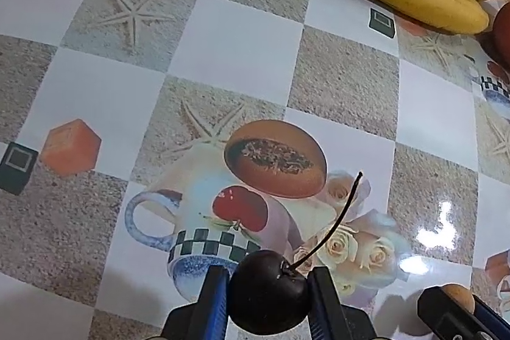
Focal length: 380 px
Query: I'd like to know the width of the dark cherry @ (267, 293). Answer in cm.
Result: about 2.6 centimeters
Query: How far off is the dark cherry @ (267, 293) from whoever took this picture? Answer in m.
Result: about 0.109 meters
